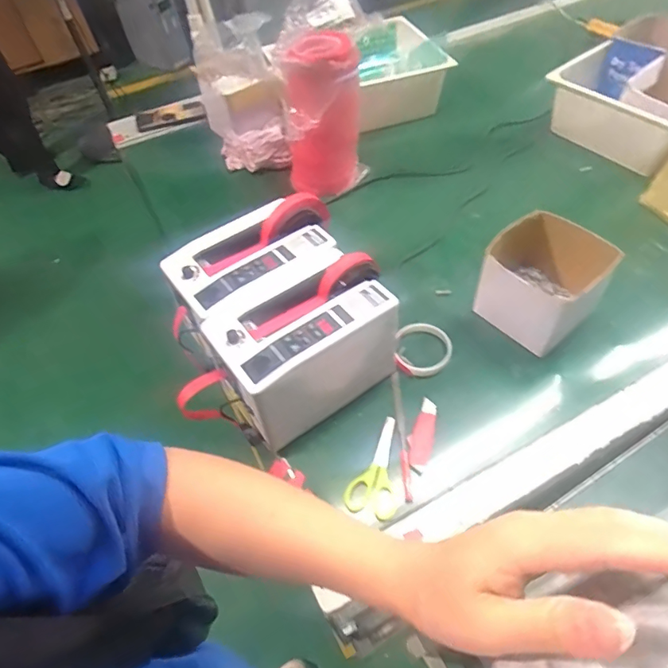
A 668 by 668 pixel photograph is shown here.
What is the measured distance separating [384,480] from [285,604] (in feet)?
2.344

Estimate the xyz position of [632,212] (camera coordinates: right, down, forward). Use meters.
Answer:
(0.549, -0.223, 0.875)

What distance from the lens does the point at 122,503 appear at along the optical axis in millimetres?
280

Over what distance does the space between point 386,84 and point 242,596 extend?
1182 millimetres

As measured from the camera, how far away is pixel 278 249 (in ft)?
2.107

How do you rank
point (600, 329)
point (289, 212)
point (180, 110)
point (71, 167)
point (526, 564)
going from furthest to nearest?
point (71, 167), point (180, 110), point (600, 329), point (289, 212), point (526, 564)

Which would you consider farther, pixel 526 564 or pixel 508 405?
pixel 508 405

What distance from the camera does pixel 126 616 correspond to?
31.1 cm

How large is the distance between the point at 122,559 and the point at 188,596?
162mm

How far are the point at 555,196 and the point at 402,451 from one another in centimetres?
60.7

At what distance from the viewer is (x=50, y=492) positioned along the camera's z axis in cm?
25.2

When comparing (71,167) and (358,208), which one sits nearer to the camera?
(358,208)

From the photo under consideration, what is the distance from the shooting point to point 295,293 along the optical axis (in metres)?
0.602

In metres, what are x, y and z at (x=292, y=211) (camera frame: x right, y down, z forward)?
(-0.057, -0.169, 0.654)

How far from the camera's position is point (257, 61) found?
1.033 m

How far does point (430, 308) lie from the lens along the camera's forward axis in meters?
0.732

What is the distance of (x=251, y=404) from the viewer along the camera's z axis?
542mm

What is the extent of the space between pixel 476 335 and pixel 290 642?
85.0 cm

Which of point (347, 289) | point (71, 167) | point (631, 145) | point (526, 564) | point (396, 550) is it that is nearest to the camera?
point (526, 564)

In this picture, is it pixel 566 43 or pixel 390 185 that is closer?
pixel 390 185

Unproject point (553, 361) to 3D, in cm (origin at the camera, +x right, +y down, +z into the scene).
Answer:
(31.0, 3.9, 67.4)

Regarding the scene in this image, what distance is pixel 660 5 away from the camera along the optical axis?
127.3 centimetres
